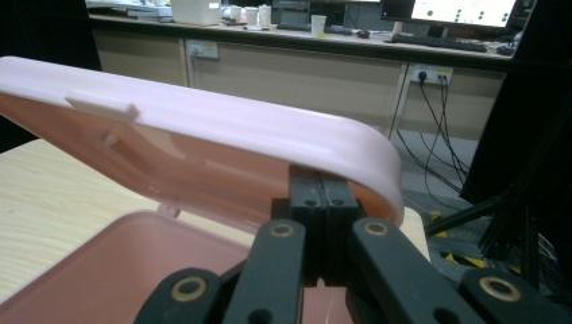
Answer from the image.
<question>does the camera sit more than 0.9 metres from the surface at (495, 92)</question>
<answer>yes</answer>
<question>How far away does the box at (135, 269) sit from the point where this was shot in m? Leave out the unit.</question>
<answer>0.29</answer>
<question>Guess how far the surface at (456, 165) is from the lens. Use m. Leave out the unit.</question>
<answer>1.77</answer>
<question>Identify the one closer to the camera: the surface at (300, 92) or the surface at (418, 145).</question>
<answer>surface at (300, 92)</answer>
